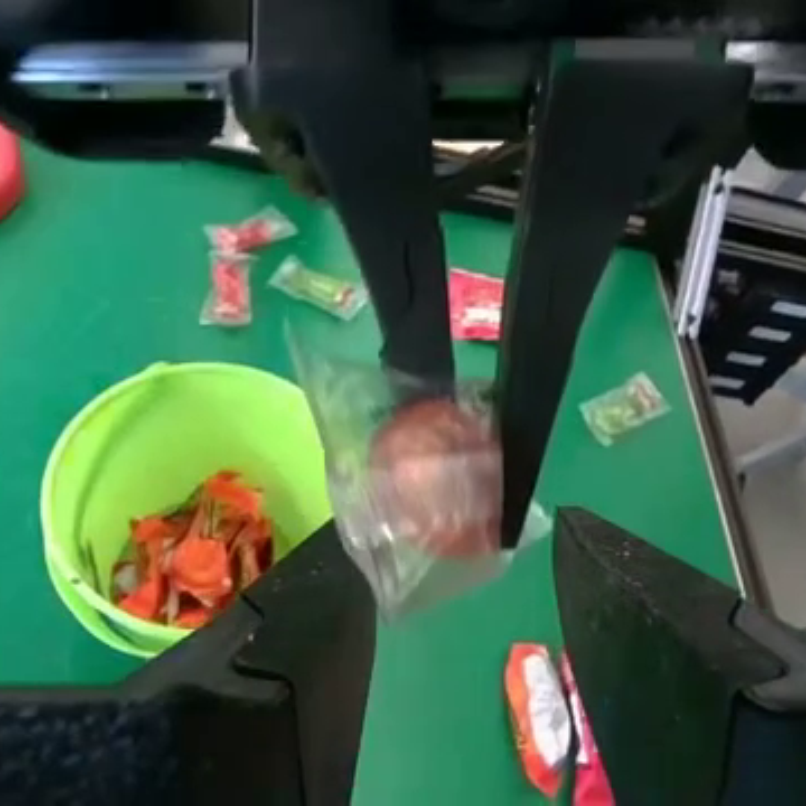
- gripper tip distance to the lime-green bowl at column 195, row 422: 317mm
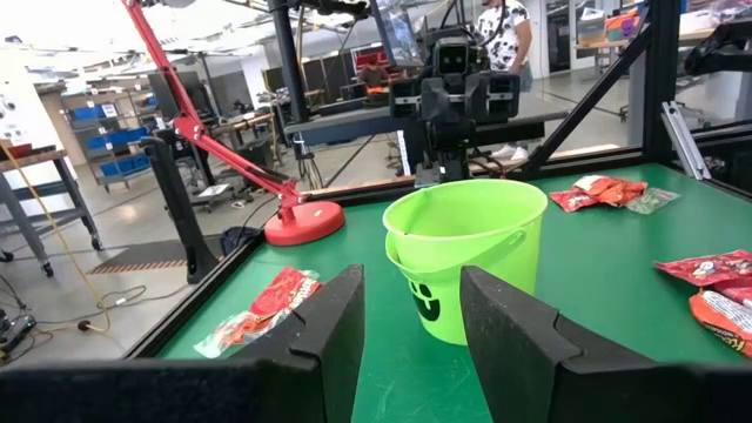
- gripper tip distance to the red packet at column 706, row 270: 369mm
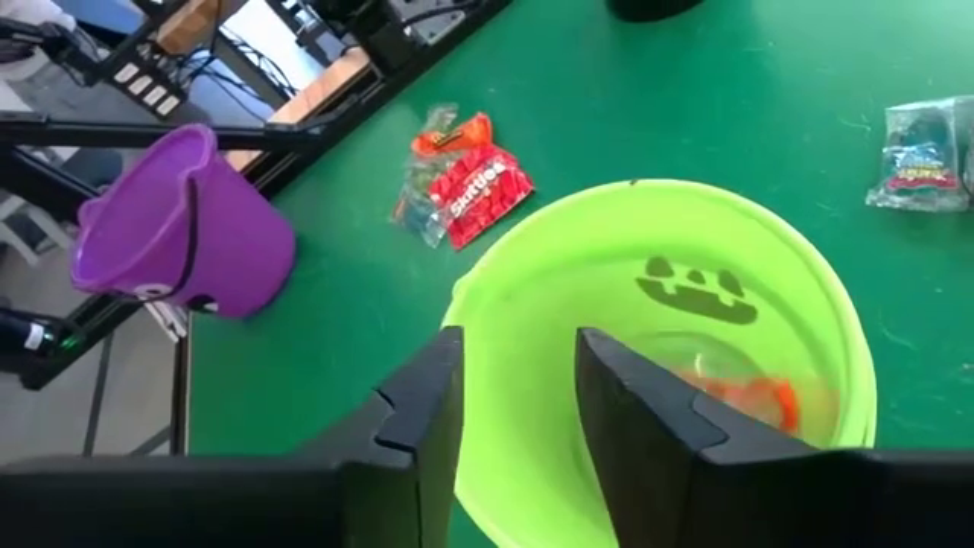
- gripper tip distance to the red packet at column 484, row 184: 303mm
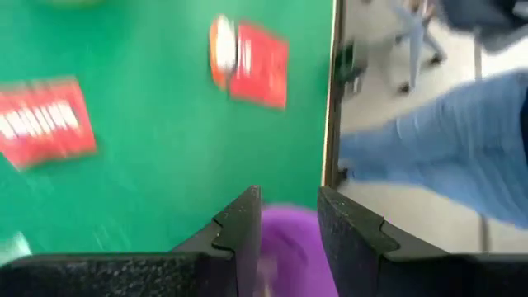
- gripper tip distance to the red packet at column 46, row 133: 275mm
